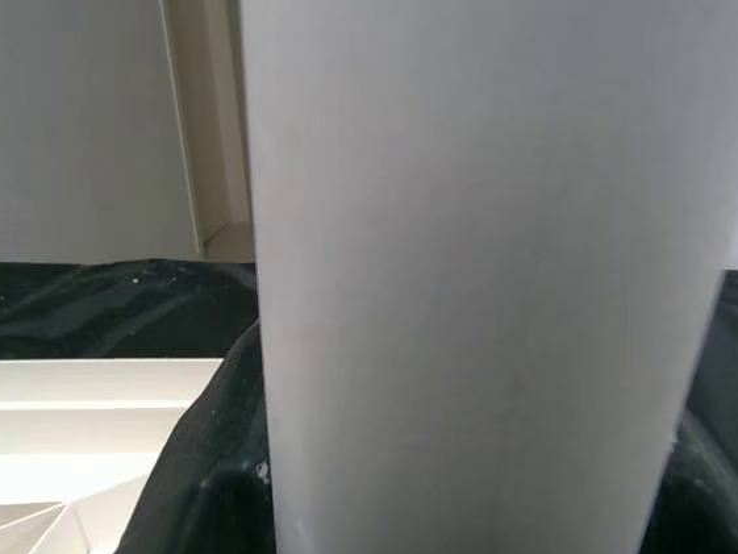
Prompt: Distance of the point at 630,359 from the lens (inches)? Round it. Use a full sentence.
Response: Relative to the camera, the point at 630,359 sits at a depth of 2 in.

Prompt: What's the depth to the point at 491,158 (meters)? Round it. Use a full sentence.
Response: The distance from the camera to the point at 491,158 is 0.05 m.

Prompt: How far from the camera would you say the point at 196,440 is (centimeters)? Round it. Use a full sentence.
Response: From the lens, the point at 196,440 is about 6 cm away.

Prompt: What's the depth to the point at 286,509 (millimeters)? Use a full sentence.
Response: The camera sees the point at 286,509 at a depth of 62 mm.

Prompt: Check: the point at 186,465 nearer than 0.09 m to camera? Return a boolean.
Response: True

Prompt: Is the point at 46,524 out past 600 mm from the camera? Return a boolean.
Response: False

